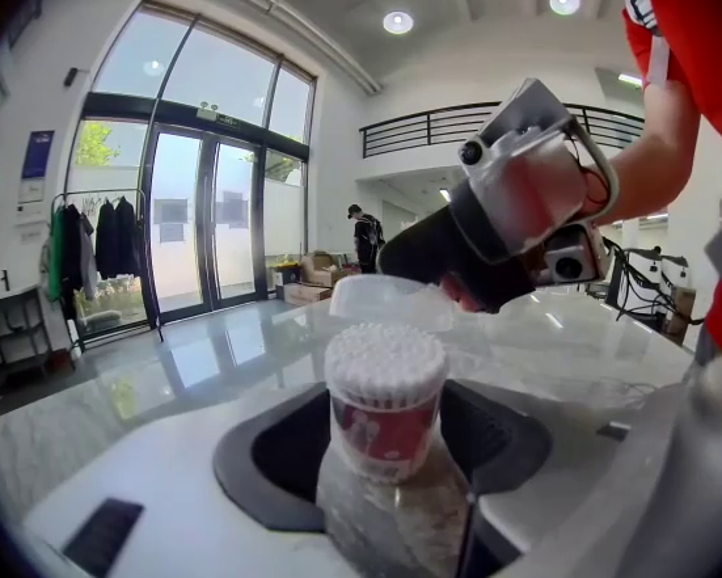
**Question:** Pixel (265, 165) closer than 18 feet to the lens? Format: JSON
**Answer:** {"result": true}

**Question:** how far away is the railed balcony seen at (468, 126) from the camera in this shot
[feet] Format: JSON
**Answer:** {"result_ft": 8.2}

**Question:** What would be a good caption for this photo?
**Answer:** A gripper camera's view of an open tub of cotton swabs on a shiny table in a bright, high-ceilinged room.

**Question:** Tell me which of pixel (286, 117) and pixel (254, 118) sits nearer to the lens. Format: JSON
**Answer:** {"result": "pixel (254, 118)"}

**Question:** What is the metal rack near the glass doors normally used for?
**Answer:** It is normally used for hanging clothes such as jackets.

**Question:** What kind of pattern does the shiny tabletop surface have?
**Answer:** Grey marble-like veining

